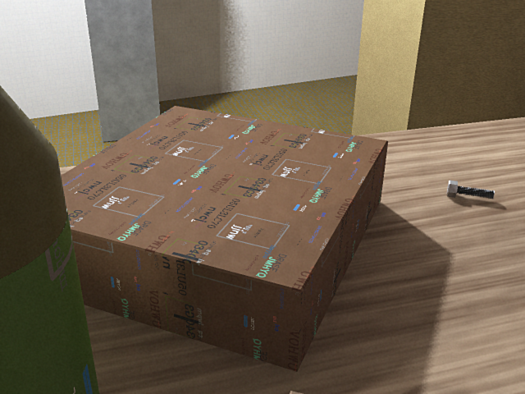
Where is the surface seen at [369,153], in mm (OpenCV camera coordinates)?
(61, -25, 327)

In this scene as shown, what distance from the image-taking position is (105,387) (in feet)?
0.75

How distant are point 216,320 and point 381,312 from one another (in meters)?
0.08

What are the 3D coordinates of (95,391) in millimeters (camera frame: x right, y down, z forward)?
(-52, 61, 180)

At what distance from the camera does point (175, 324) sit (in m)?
0.25

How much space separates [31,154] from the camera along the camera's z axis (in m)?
0.14

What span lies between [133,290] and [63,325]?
0.335 feet

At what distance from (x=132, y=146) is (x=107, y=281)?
10.0 cm

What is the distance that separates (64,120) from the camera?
2.24 m

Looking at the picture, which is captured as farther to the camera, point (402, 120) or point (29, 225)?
point (402, 120)

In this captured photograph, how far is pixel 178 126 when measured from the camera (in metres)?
0.36

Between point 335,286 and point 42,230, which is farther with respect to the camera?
point 335,286

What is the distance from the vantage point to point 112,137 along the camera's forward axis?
2054mm

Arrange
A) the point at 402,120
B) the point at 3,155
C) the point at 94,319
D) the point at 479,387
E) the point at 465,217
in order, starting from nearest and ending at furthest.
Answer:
1. the point at 3,155
2. the point at 479,387
3. the point at 94,319
4. the point at 465,217
5. the point at 402,120

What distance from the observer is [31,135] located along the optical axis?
13.9 cm

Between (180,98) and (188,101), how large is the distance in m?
0.05

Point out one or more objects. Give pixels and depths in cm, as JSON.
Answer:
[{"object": "bolt", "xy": [467, 190], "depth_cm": 36.8}]

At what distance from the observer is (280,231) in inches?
9.98
